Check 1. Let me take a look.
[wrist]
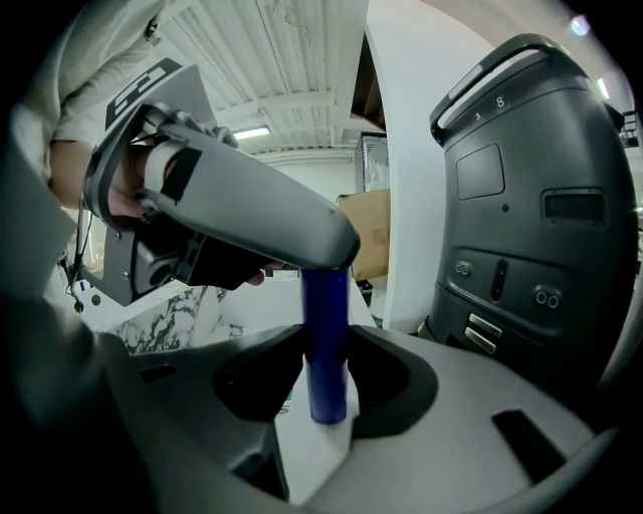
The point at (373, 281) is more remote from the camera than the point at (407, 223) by 471 mm.
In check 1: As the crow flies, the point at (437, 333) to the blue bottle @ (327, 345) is 543 mm.
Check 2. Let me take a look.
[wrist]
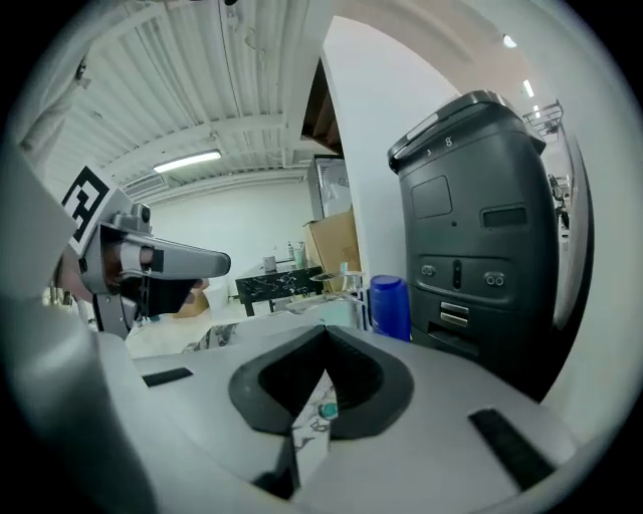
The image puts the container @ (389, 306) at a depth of 148 mm.
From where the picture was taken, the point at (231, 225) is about 2949 mm away.
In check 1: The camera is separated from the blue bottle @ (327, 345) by 90 mm.
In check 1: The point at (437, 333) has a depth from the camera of 412 mm.
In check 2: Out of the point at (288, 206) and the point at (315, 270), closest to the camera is the point at (315, 270).
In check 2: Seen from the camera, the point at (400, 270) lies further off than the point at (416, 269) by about 235 mm.
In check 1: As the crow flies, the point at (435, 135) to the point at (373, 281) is 931 mm.
